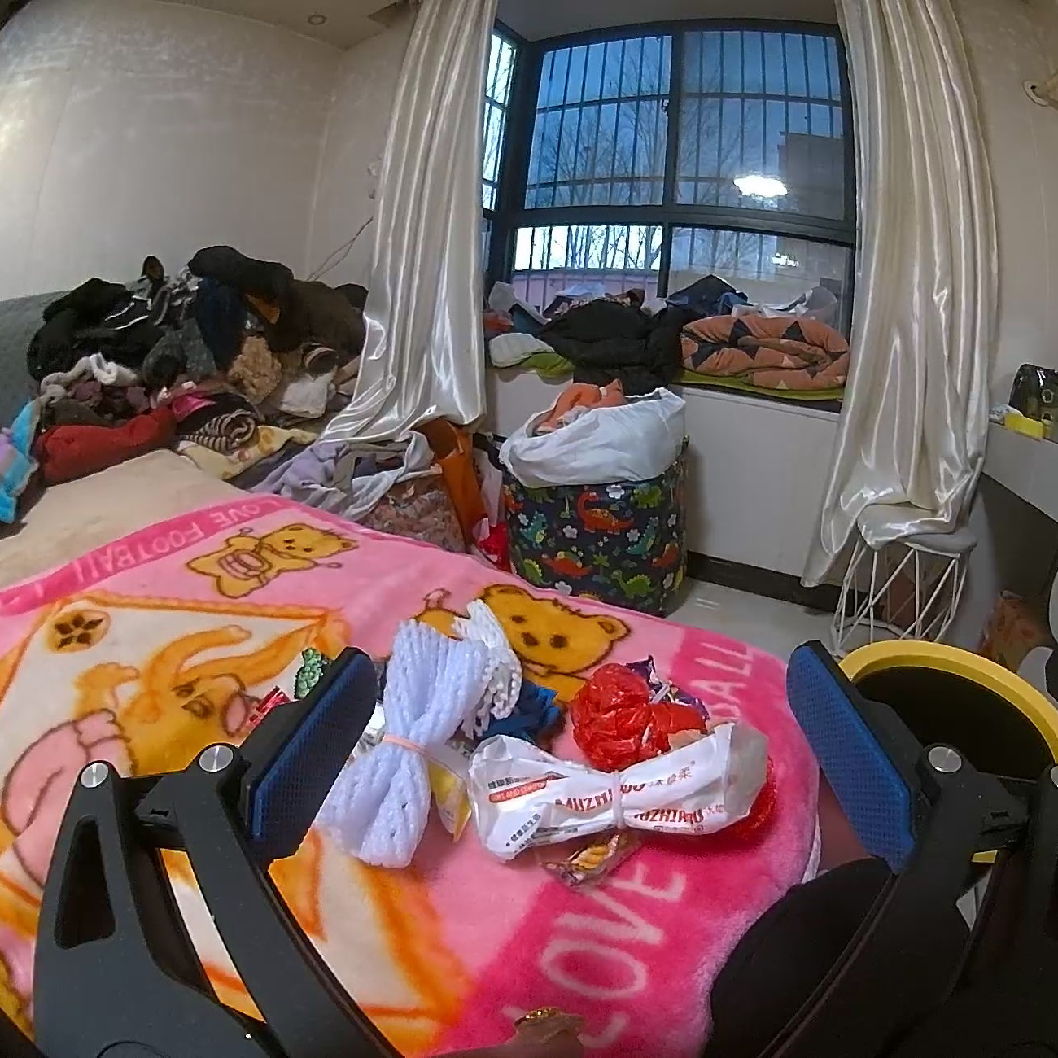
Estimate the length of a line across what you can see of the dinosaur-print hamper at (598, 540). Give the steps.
Real size: about 49.4 cm
Endpoints: (510, 551), (683, 530)
Apparent size = sqrt((683 - 510)^2 + (551 - 530)^2) = 174 px
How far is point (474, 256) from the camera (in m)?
1.576
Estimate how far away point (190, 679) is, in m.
0.309
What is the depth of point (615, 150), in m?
2.047
